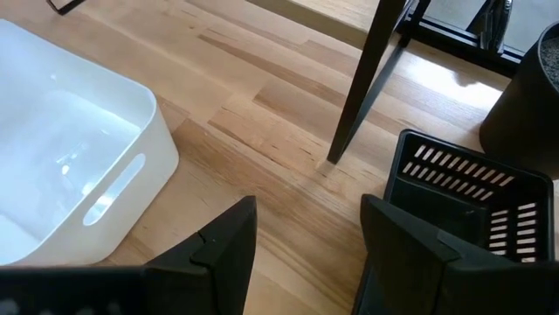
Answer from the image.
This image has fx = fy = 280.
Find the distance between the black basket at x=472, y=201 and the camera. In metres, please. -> 0.254 metres
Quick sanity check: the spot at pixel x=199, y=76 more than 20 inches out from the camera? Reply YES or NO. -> NO
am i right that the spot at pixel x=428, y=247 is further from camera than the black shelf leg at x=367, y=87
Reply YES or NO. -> NO
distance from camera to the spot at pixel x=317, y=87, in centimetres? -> 31.2 centimetres
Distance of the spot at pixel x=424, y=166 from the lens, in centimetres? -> 24.7 centimetres
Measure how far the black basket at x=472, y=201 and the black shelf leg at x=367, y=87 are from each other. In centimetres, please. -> 16.5 centimetres
